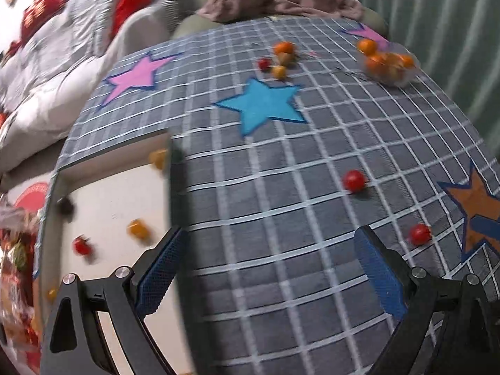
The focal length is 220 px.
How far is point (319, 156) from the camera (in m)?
0.233
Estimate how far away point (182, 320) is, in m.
0.116
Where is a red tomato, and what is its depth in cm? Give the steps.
Position in the image: (355, 181)
Opposite edges: (348, 190), (361, 172)
Span in pixels = sqrt((361 - 348)^2 + (190 - 172)^2) = 22 px
Real span ≈ 2.1 cm
Depth = focal length * real span / span in pixels = 220 * 2.1 / 22 = 21.0 cm
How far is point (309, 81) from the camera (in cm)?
31.7
